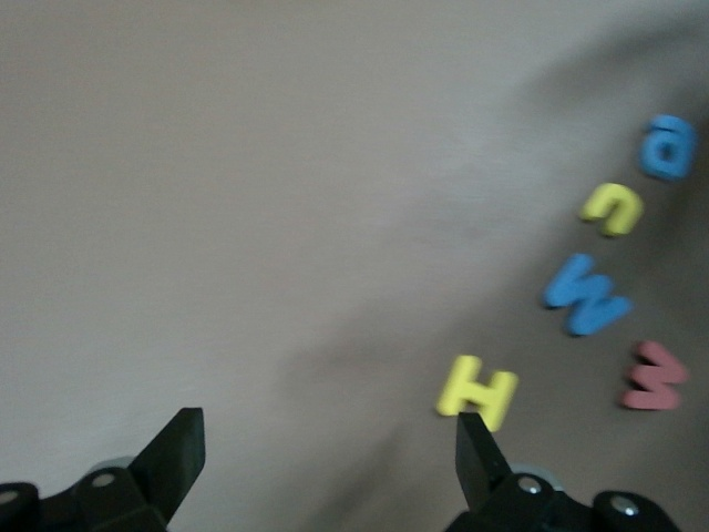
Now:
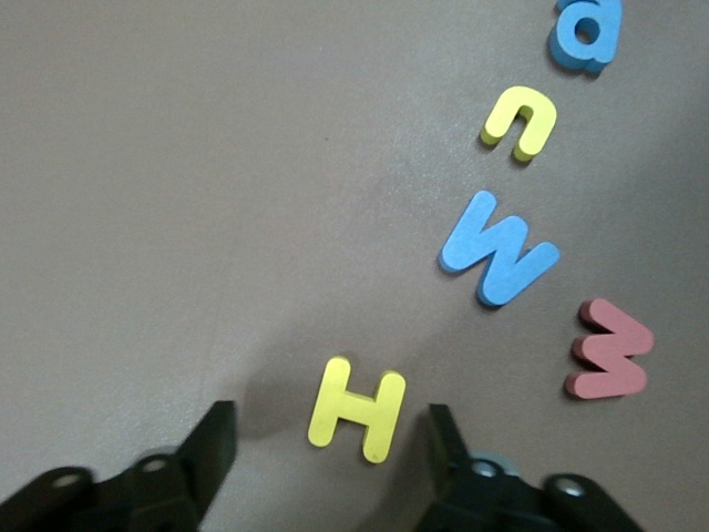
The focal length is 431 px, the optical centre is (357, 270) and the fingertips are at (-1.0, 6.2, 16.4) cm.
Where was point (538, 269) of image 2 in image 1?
[615, 314]
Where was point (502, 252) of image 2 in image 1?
[591, 299]
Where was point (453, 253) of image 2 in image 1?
[554, 295]
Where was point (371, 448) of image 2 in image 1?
[487, 421]
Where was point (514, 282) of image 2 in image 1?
[596, 320]
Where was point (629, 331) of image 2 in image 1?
[671, 366]
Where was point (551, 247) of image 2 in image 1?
[627, 300]
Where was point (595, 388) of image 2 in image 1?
[640, 402]
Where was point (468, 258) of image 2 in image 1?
[565, 300]
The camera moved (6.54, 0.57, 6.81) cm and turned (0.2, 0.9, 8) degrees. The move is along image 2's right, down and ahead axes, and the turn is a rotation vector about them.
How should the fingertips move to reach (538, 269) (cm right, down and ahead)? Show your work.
Match in image 1: (615, 314)
Lens distortion: small
Corrected for the turn = (615, 314) rotated by (-0.2, -0.9, -8) degrees = (610, 280)
Parallax in x = 610 − 538 = 72 px
Pixels from centre = 610 − 357 = 253 px
Depth = (focal length × move right − pixels from centre × move ahead) ÷ parallax = (431 × 6.54 − 253 × 6.81) ÷ 72 = (2818.74 − 1722.93) ÷ 72 = 1095.81 ÷ 72 = 15.2 cm
Right of the camera = (x − centre x) × depth ÷ focal length = (538 − 357) × 15.2 ÷ 431 = 6.4 cm
Down from the camera = (y − centre y) × depth ÷ focal length = (269 − 270) × 15.2 ÷ 431 = 0.0 cm
Offset = (right, down, depth) − fingertips = (6.4, 0.0, 15.2) − (-1.0, 6.2, 16.4) = (7.4, -6.2, -1.2) cm
Is that point where the fingertips would close? no
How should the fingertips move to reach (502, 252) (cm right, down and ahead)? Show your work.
Match in image 1: (591, 299)
Lens distortion: small
Corrected for the turn = (591, 299) rotated by (-0.2, -0.9, -8) degrees = (584, 268)
Parallax in x = 584 − 502 = 82 px
Pixels from centre = 584 − 357 = 227 px
Depth = (focal length × move right − pixels from centre × move ahead) ÷ parallax = (431 × 6.54 − 227 × 6.81) ÷ 82 = (2818.74 − 1545.87) ÷ 82 = 1272.87 ÷ 82 = 15.5 cm
Right of the camera = (x − centre x) × depth ÷ focal length = (502 − 357) × 15.5 ÷ 431 = 5.2 cm
Down from the camera = (y − centre y) × depth ÷ focal length = (252 − 270) × 15.5 ÷ 431 = -0.6 cm
Offset = (right, down, depth) − fingertips = (5.2, -0.6, 15.5) − (-1.0, 6.2, 16.4) = (6.2, -6.8, -0.9) cm
Is that point where the fingertips would close? no
